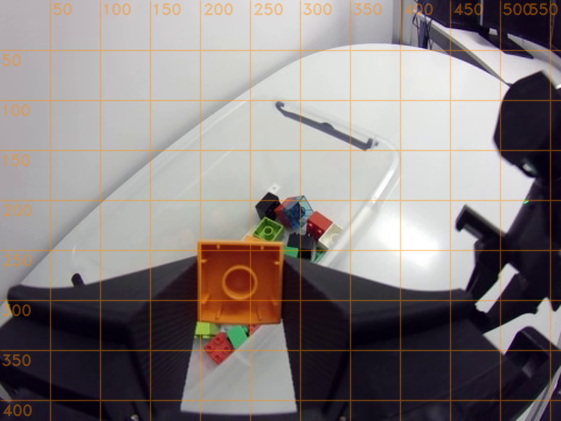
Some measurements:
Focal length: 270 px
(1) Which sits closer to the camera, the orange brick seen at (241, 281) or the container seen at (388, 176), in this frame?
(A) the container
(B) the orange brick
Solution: (B)
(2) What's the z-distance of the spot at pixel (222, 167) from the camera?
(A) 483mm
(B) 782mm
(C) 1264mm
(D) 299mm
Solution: (D)
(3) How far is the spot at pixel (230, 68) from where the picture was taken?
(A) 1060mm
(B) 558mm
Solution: (B)
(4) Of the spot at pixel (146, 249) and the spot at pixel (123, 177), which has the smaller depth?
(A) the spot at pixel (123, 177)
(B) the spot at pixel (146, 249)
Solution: (B)
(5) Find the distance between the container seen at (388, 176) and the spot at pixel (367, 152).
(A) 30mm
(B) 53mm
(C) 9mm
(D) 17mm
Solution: (B)
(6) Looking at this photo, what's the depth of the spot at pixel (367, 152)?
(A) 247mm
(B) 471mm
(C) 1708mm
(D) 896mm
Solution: (A)
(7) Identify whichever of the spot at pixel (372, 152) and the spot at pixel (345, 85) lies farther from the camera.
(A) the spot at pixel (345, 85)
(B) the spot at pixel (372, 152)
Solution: (A)
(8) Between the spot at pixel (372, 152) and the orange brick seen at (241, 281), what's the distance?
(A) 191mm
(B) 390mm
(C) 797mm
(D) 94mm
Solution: (A)
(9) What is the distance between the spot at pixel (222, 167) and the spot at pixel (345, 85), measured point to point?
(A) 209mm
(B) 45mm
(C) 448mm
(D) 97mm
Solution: (C)
